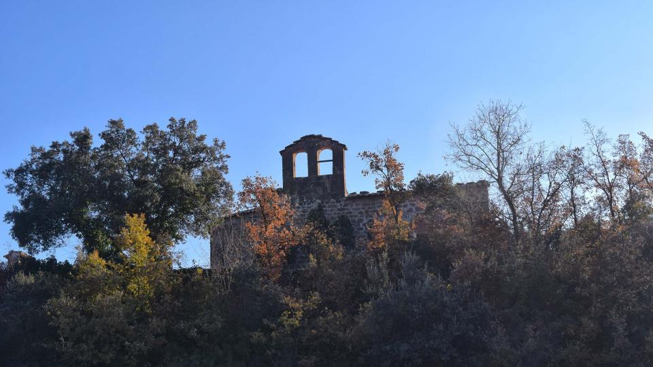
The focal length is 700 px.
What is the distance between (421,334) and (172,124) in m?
12.2

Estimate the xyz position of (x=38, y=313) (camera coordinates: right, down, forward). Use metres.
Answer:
(-8.11, 3.67, 19.73)

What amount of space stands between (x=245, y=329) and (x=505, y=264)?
720cm

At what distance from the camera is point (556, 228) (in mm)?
20375

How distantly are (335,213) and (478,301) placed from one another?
10.3m

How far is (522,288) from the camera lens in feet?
57.8

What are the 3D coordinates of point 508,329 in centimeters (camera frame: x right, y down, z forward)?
(435, 349, 1678)

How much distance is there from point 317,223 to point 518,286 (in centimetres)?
892

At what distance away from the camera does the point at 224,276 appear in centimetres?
2072

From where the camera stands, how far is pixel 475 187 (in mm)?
23078

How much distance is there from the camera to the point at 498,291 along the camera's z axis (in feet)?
59.6

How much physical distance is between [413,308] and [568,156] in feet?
27.1

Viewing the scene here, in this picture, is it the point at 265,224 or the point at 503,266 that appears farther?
the point at 265,224

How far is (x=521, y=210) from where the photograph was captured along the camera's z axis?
69.3 feet

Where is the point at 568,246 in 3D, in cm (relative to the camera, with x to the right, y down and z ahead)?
(647, 168, 1872)

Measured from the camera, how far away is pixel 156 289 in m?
20.0

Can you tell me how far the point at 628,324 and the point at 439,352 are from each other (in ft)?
14.8

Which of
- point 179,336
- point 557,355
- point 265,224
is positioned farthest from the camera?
point 265,224

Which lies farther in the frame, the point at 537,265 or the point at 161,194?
the point at 161,194

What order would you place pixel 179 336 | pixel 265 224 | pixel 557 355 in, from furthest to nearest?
pixel 265 224 > pixel 179 336 > pixel 557 355

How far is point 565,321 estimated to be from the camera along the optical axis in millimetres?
16859

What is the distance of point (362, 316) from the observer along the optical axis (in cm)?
1792
